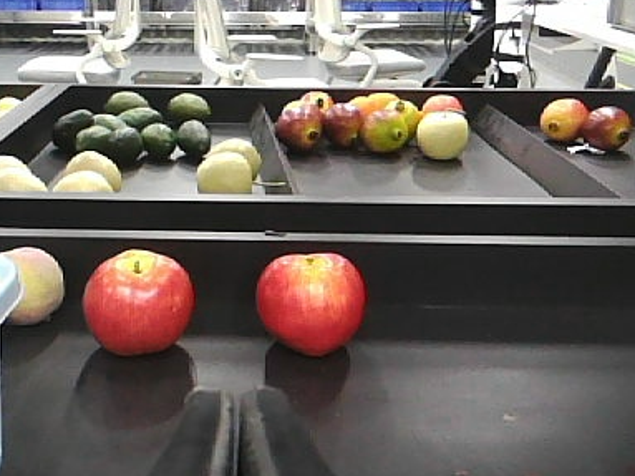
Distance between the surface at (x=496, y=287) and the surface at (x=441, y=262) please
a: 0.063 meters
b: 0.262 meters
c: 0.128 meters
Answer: a
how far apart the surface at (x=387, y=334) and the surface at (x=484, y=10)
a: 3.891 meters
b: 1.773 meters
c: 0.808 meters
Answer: b
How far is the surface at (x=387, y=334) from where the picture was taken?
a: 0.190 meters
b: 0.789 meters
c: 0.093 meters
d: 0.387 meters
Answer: b
